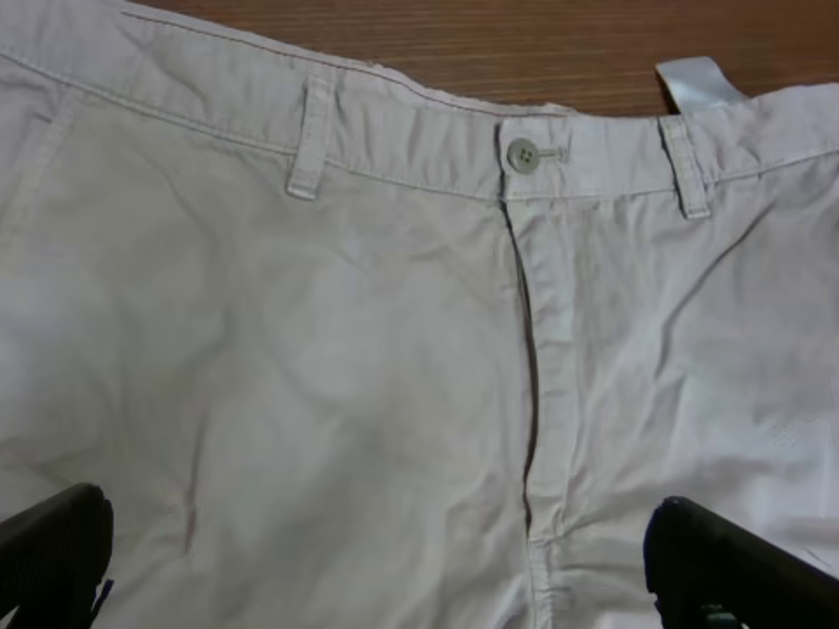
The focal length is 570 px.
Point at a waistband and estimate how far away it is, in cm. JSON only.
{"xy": [189, 70], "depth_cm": 25.6}
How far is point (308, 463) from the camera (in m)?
0.23
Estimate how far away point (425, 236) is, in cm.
26.8
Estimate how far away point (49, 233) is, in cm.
23.1
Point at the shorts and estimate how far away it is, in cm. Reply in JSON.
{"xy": [399, 322], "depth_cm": 25.5}
